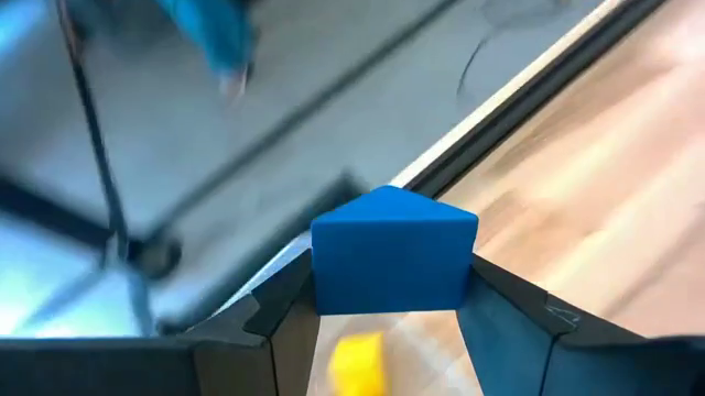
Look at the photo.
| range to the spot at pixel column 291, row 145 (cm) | 157.8 |
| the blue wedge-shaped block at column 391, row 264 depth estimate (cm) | 9.0 |
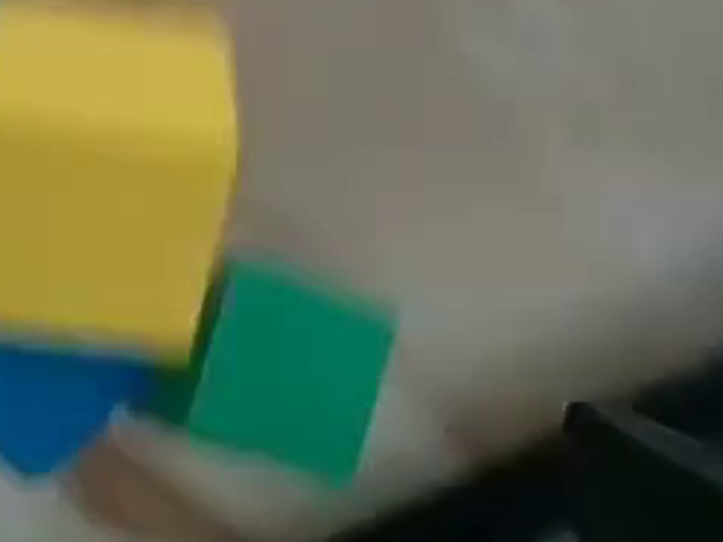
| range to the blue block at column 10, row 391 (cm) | 14.8 |
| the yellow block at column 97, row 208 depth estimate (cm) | 11.1 |
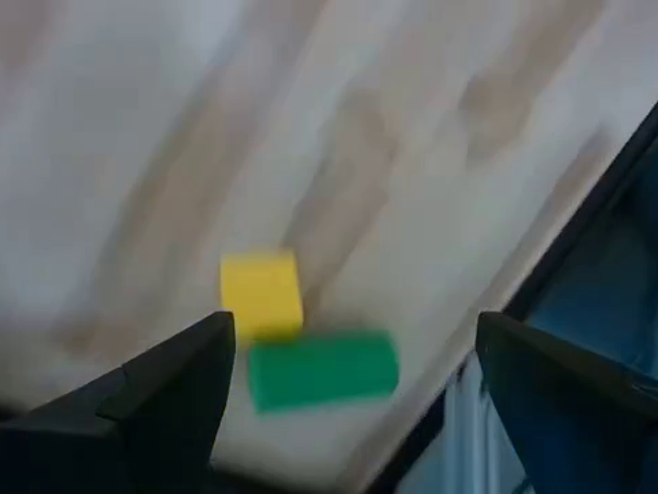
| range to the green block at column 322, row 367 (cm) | 18.0 |
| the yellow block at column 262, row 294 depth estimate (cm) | 17.5 |
